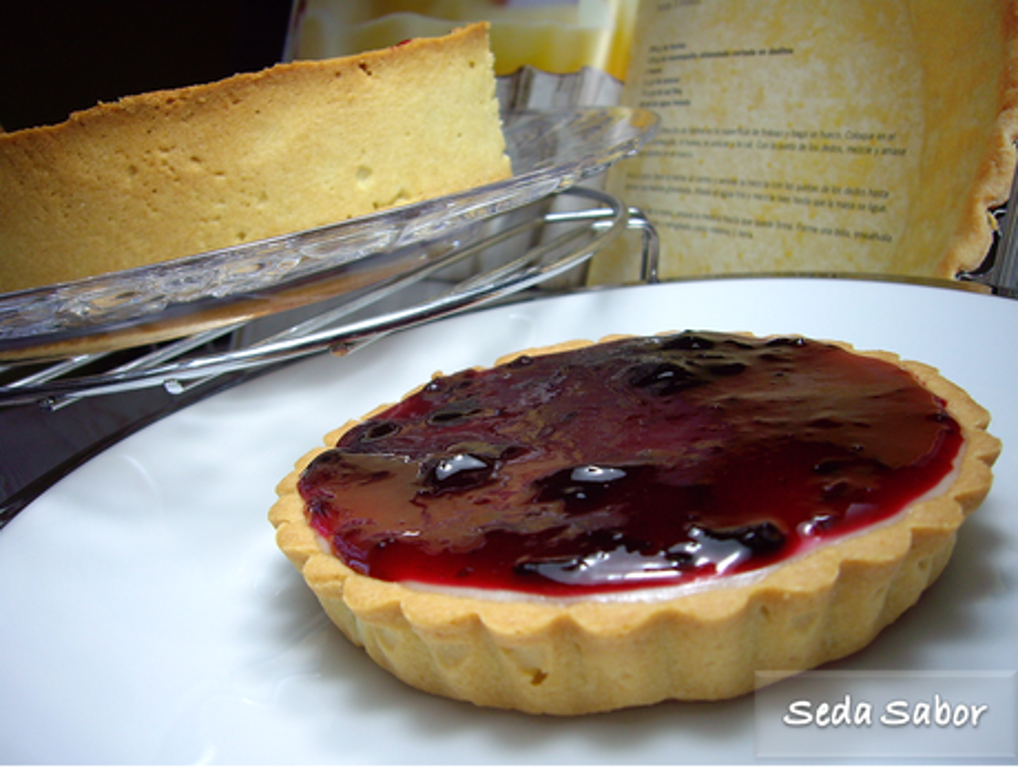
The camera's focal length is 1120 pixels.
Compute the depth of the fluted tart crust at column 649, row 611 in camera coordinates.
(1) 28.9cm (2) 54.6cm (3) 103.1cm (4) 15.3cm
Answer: 4
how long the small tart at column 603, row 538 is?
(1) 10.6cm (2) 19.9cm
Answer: 1
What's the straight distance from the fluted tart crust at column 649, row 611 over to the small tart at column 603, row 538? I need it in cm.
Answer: 1.2cm
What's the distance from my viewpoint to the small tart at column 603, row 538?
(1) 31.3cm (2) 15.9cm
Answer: 2
